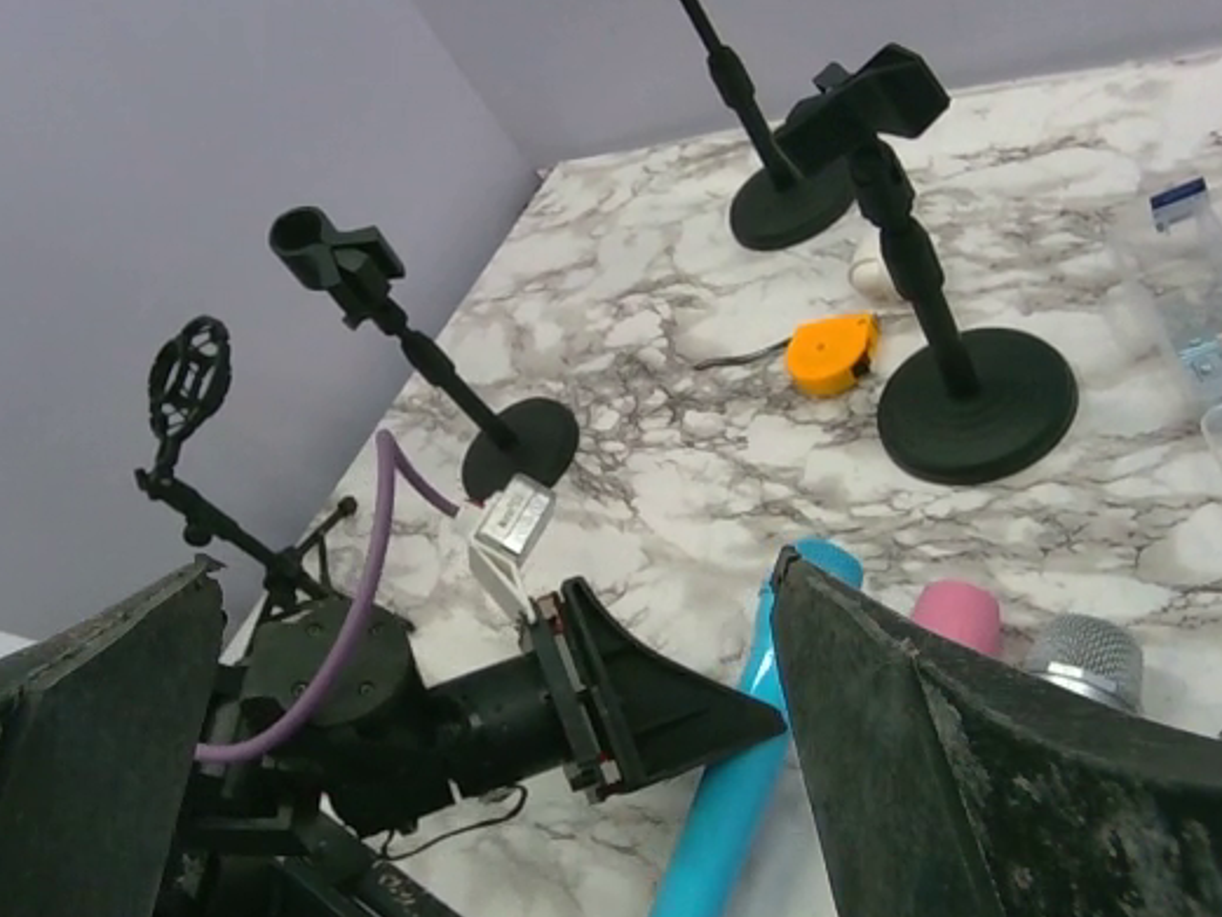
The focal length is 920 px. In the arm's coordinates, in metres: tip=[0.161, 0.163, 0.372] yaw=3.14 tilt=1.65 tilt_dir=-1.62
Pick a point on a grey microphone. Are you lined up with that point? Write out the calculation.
Grey microphone: at (1084, 657)
Where the gripper would land if lowered vertically: below the image
Offset right in the image ≈ 0.087 m
Offset up in the image ≈ 0.126 m
Image right, in the arm's axes = (cos(yaw), sin(yaw)) = (cos(3.14), sin(3.14)) = (-1.000, 0.002)
Image up, in the arm's axes = (-sin(yaw), cos(yaw)) = (-0.002, -1.000)
Move = offset right × image right + offset up × image up = 0.087 × (-1.000, 0.002) + 0.126 × (-0.002, -1.000) = (-0.087, -0.126) m
New position = tip + move = (0.161, 0.163) + (-0.087, -0.126) = (0.074, 0.037) m
Length of the move = √((-0.087)² + (-0.126)²) = 0.153 m
Lined up (within 0.02 m)? 0.153 ≥ 0.02, so no
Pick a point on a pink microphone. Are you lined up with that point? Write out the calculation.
Pink microphone: at (955, 610)
Where the gripper would land if lowered vertically: below the image
Offset right in the image ≈ 0.046 m
Offset up in the image ≈ 0.171 m
Image right, in the arm's axes = (cos(yaw), sin(yaw)) = (cos(3.14), sin(3.14)) = (-1.000, 0.002)
Image up, in the arm's axes = (-sin(yaw), cos(yaw)) = (-0.002, -1.000)
Move = offset right × image right + offset up × image up = 0.046 × (-1.000, 0.002) + 0.171 × (-0.002, -1.000) = (-0.046, -0.171) m
New position = tip + move = (0.161, 0.163) + (-0.046, -0.171) = (0.115, -0.008) m
Length of the move = √((-0.046)² + (-0.171)²) = 0.177 m
Lined up (within 0.02 m)? 0.177 ≥ 0.02, so no
